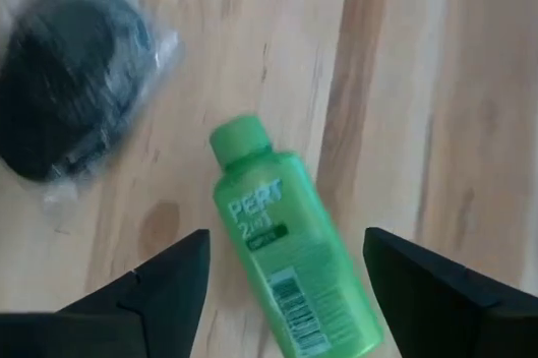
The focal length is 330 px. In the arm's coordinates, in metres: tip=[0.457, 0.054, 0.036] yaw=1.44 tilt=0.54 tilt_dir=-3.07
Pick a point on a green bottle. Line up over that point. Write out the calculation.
Green bottle: at (286, 238)
Spot straight below the gripper: (294, 238)
Offset right in the image: about -0.002 m
Offset up in the image: about 0.001 m
Image right, in the arm's axes = (cos(yaw), sin(yaw)) = (cos(1.44), sin(1.44)) = (0.130, 0.991)
Image up, in the arm's axes = (-sin(yaw), cos(yaw)) = (-0.991, 0.130)
Move = offset right * image right + offset up * image up = -0.002 * (0.130, 0.991) + 0.001 * (-0.991, 0.130) = (-0.001, -0.002) m
New position = tip + move = (0.457, 0.054) + (-0.001, -0.002) = (0.456, 0.052) m
Distance to move = sqrt((-0.001)^2 + (-0.002)^2) = 0.002 m
Lined up before moving (within 0.02 m)? 0.002 < 0.02, so yes
